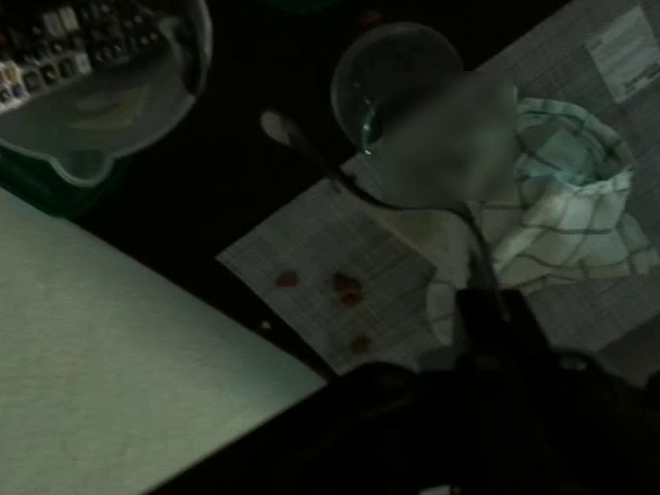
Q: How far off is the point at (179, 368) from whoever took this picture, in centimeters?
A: Approximately 51.8 centimeters.
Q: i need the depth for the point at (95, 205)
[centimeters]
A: Approximately 50.6 centimeters.
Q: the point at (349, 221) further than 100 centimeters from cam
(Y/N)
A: N.
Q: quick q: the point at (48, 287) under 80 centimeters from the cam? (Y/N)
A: Y.
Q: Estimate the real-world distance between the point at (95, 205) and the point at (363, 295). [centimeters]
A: Approximately 22.4 centimeters.
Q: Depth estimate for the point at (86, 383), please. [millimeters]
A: Approximately 465 millimeters.
